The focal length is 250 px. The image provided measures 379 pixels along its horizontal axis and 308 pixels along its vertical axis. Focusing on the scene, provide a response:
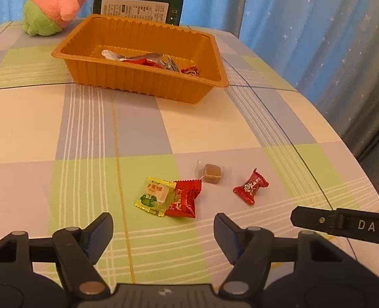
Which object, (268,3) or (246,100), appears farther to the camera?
(268,3)

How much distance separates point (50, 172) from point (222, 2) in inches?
32.62

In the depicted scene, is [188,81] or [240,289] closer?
[240,289]

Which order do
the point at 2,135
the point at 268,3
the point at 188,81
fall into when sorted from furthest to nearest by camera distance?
the point at 268,3
the point at 188,81
the point at 2,135

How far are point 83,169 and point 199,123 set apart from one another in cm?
18.8

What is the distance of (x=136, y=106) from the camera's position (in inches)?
14.41

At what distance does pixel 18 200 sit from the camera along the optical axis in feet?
0.688

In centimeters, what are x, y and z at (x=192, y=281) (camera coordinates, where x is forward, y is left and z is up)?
(20.6, -0.5, -11.8)

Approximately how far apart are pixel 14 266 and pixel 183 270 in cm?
18.0

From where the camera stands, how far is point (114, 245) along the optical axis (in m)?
0.212

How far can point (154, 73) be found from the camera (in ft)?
1.089

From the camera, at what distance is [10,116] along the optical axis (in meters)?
0.284

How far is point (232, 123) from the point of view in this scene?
39.9cm

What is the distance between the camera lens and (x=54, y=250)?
77 mm

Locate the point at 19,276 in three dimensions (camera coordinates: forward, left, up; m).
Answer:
(0.052, 0.048, -0.036)

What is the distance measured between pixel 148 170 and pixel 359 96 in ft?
3.753

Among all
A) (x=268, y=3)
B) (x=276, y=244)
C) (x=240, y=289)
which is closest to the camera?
(x=240, y=289)

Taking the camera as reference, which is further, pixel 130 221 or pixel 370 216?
pixel 130 221

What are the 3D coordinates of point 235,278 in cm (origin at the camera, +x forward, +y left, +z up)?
(6.5, -1.4, -3.6)

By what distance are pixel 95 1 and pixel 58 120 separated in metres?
0.307

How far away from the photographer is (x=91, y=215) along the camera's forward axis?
226 mm

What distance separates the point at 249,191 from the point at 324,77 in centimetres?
100.8

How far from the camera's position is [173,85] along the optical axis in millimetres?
365
